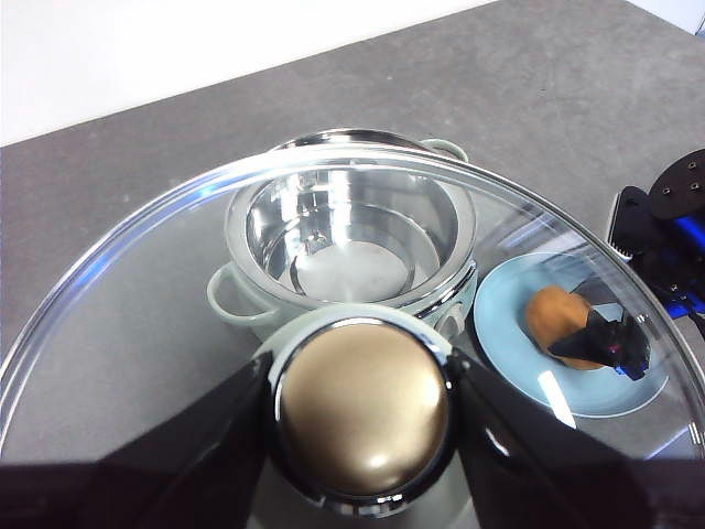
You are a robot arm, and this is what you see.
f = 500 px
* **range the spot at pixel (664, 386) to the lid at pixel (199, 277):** 509 mm.
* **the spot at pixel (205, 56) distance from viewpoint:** 807 mm.
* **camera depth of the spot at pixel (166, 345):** 530 mm.
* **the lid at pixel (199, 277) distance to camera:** 586 mm.
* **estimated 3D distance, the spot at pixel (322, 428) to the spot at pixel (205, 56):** 830 mm.
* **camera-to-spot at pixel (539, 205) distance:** 183 mm.
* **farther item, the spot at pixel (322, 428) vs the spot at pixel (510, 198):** The spot at pixel (510, 198).
